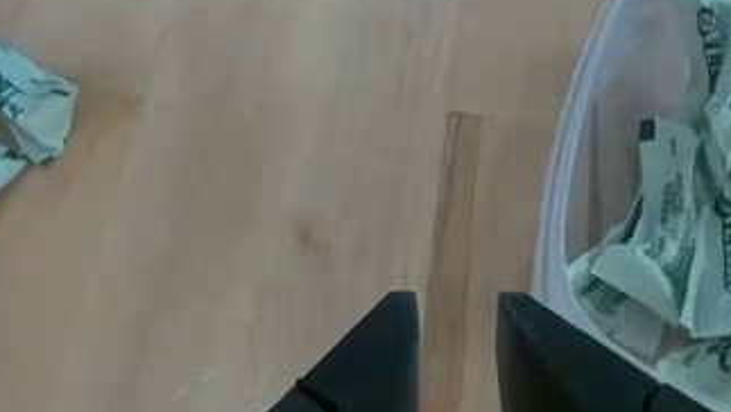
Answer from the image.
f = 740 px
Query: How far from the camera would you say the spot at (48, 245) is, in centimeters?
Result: 19.6 cm
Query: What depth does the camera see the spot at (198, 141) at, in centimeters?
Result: 21.1 cm
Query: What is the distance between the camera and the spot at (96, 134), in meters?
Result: 0.210 m
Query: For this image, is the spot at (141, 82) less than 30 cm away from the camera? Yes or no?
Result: yes
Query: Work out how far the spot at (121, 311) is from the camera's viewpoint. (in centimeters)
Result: 19.0 cm
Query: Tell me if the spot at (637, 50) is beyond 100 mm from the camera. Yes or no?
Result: yes
